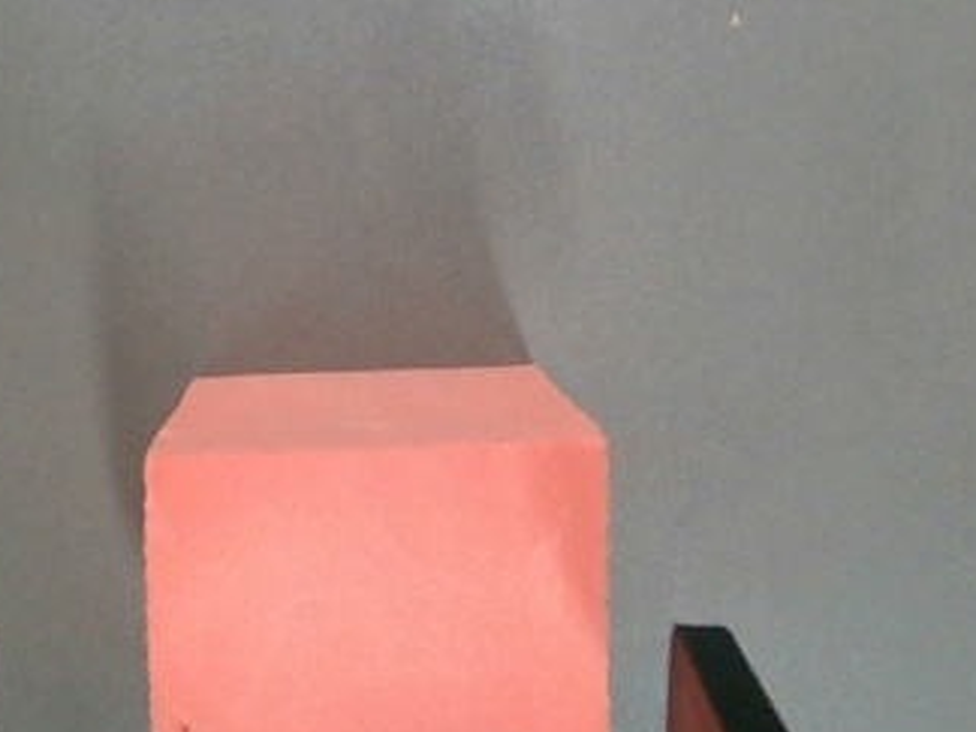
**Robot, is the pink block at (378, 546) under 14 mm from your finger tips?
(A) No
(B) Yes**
(A)

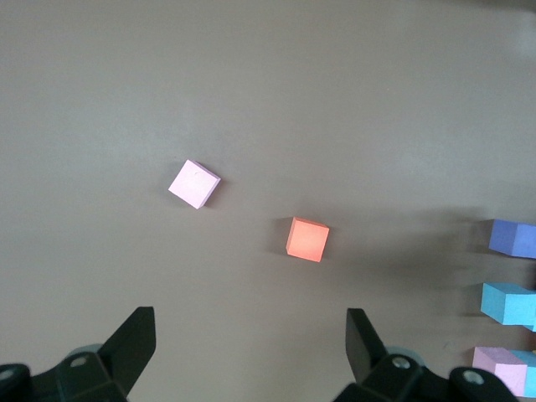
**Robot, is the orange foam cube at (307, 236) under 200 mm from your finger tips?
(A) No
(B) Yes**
(A)

